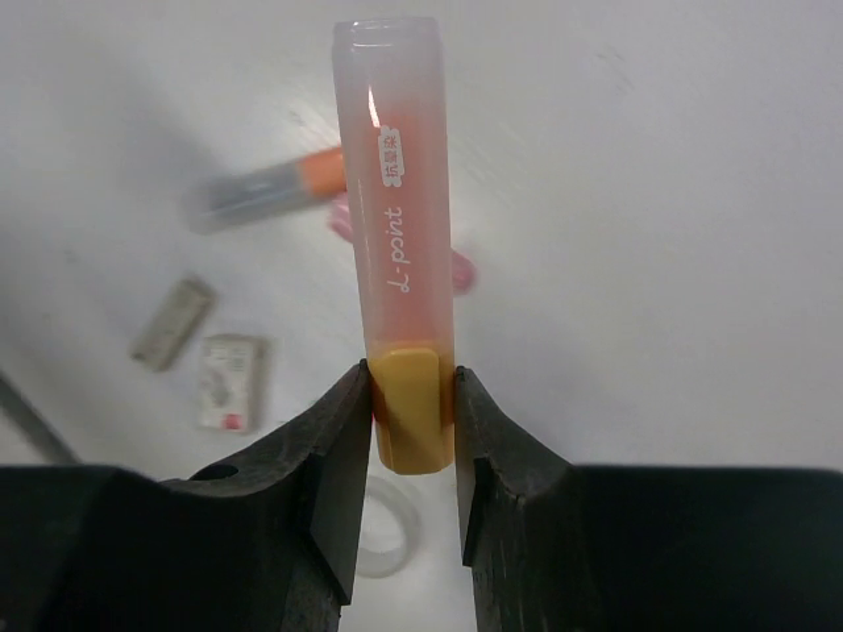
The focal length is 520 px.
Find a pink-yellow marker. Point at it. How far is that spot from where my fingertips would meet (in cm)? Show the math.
Where the fingertips would meet: pixel (412, 378), depth ≈ 14.9 cm
Pink-yellow marker: pixel (387, 59), depth ≈ 11.1 cm
Ahead = object depth − fingertip depth = 11.1 − 14.9 = -3.8 cm
Right of the fingertips ≈ -0.4 cm
Down from the fingertips ≈ -7.4 cm
Straight-line distance = √(ahead² + right² + down²) = √((-3.8)² + (-0.4)² + (-7.4)²) = 8.3 cm
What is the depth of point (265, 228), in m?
0.299
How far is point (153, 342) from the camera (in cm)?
29.8
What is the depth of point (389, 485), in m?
0.293
